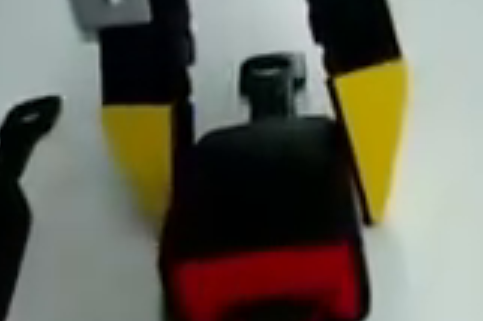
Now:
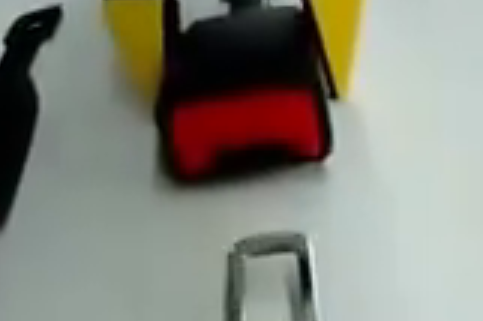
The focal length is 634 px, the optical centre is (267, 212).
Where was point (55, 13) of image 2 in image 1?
[53, 104]
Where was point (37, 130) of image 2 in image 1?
[29, 247]
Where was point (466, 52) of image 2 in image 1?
out of view
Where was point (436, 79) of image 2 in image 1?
out of view
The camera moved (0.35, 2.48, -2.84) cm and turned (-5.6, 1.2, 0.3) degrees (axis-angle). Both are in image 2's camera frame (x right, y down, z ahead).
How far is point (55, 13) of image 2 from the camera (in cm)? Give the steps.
In image 1: (53, 104)
Lens distortion: too large to triangulate
Estimated depth ~ 29.4 cm
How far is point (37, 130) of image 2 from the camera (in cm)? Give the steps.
In image 1: (29, 247)
Lens distortion: too large to triangulate
Estimated depth ~ 23.8 cm
